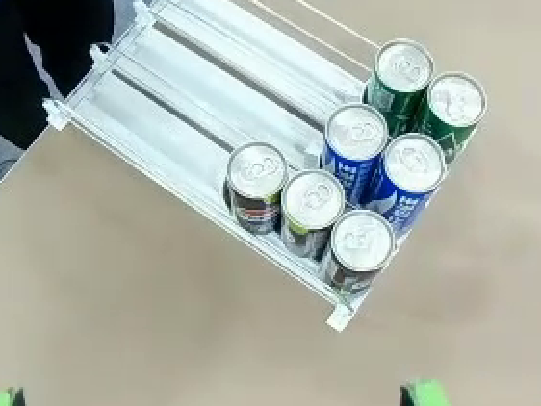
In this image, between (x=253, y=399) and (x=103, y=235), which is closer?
(x=253, y=399)

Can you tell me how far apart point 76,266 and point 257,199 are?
0.729 feet

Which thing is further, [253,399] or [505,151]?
[505,151]

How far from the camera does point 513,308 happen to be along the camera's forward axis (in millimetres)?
660

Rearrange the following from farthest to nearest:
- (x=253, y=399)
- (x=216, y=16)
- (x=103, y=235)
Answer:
1. (x=216, y=16)
2. (x=103, y=235)
3. (x=253, y=399)

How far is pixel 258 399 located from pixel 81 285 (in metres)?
0.207

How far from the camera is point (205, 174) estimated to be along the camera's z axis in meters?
0.696

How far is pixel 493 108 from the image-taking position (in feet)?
2.374

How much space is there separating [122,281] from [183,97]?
0.205 metres

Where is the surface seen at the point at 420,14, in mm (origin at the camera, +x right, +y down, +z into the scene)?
(173, -213, 758)

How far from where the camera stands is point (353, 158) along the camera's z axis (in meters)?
0.554

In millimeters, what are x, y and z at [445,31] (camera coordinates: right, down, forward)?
(200, -192, 751)

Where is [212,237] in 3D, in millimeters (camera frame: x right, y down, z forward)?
(-57, 34, 683)

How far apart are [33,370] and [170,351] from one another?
13.9cm

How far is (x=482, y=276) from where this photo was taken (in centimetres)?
67.1

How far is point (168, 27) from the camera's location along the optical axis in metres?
0.751

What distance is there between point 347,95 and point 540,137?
0.217 metres

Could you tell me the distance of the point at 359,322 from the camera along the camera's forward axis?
0.659 metres

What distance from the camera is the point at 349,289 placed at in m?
0.609

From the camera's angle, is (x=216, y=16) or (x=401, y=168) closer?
(x=401, y=168)

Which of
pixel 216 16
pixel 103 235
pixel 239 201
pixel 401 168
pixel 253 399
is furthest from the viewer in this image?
pixel 216 16

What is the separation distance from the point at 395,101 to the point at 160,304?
295 millimetres

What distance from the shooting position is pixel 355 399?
63.7 centimetres
